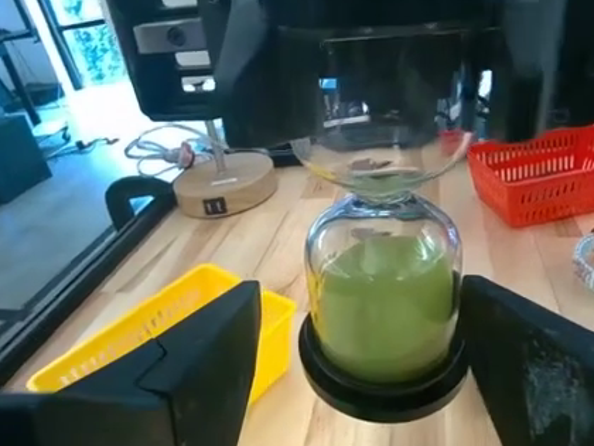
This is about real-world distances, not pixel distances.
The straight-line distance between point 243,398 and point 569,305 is 34 cm.
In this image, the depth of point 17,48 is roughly 386 cm.
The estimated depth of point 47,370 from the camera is 31 cm.
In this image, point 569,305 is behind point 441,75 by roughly 27 cm.
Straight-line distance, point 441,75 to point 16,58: 465 cm.
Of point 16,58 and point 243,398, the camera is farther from point 16,58.
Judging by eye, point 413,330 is 10 cm from the camera.
